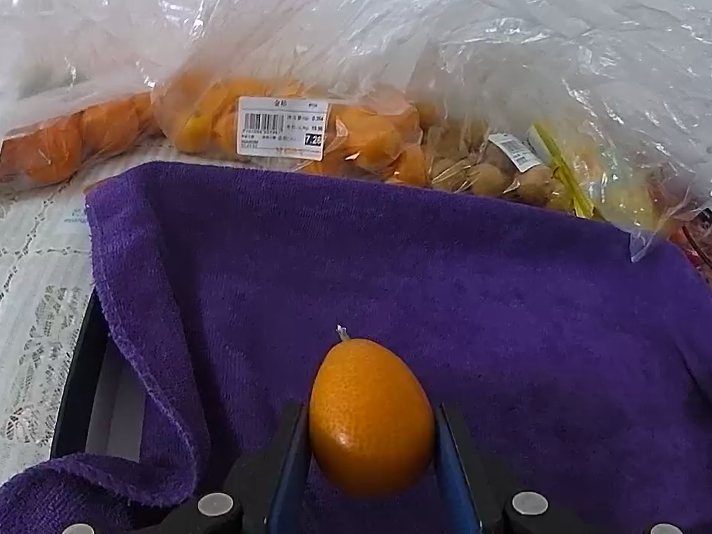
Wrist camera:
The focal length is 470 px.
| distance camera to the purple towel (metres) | 0.218 |
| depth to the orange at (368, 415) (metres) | 0.102 |
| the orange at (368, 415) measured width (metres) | 0.029 |
